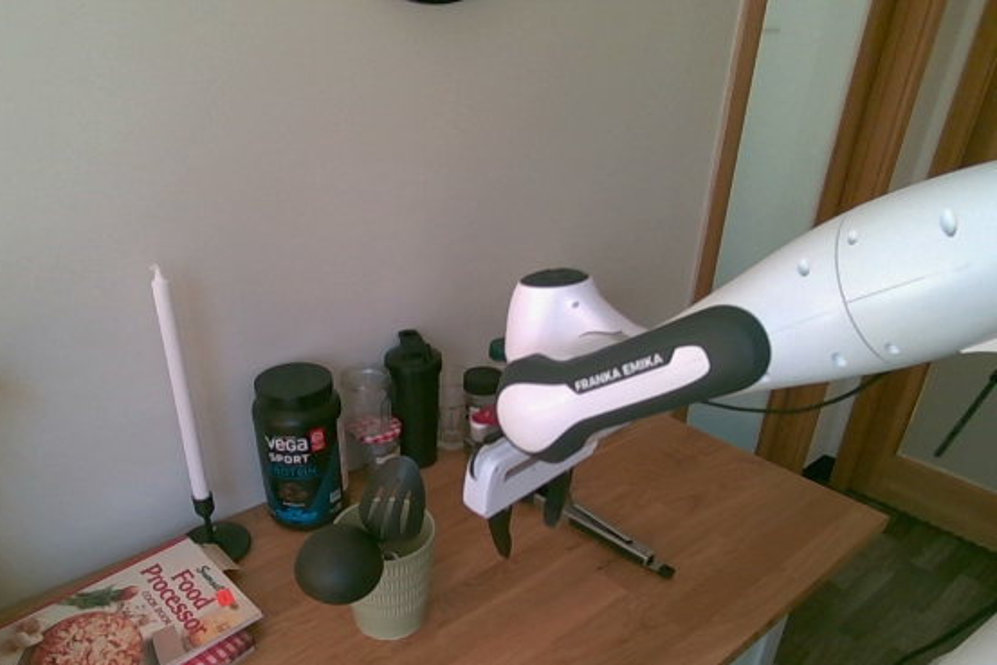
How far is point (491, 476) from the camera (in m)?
0.760
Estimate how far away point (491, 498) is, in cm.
77.7
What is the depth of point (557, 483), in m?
0.881
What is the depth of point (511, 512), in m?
0.831
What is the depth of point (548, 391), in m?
0.600
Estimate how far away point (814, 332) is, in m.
0.464
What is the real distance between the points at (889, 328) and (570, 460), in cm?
44.5
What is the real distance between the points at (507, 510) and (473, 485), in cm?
7.1
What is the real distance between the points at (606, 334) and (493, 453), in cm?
17.7
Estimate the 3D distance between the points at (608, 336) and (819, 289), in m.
0.223
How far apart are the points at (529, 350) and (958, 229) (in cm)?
37.6
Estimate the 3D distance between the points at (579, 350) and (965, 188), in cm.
30.0
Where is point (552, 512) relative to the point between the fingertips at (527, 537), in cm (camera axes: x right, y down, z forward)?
3.3, -3.1, 0.6
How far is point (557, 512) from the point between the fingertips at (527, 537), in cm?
5.0
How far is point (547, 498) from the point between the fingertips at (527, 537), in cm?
5.6
